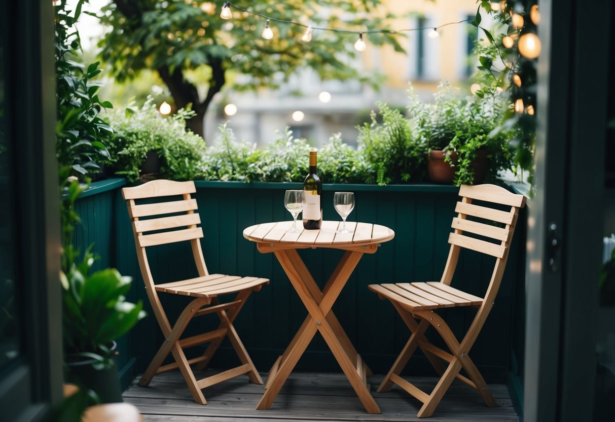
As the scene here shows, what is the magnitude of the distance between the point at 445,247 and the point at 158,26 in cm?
306

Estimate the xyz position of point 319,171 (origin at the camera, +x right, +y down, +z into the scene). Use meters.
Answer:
(0.08, -0.25, 3.76)

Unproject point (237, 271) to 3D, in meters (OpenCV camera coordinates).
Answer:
(-0.44, 0.38, 3.86)

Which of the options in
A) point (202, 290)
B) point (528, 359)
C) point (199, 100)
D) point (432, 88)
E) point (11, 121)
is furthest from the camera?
point (432, 88)

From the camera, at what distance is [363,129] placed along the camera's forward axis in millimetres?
3787

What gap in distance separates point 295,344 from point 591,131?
1.97 m

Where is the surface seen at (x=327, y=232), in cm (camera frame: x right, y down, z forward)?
(10, 11, 323)

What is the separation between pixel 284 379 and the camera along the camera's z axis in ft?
10.6

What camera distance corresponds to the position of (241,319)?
12.7 ft

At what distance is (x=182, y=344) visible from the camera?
11.3 feet

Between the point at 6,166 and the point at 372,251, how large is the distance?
180 centimetres

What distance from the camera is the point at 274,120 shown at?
65.6ft

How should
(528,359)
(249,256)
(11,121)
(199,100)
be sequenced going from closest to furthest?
1. (11,121)
2. (528,359)
3. (249,256)
4. (199,100)

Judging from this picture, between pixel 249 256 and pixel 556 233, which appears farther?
pixel 249 256

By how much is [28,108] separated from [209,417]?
202cm

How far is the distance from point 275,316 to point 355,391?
727 mm

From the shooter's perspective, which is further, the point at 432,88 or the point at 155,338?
the point at 432,88

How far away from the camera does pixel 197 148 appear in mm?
3904

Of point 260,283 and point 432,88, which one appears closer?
point 260,283

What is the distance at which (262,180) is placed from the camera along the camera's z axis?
12.3 ft

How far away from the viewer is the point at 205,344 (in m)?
3.90

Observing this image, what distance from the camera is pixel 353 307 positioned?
3.80 metres

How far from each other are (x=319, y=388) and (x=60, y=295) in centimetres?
210
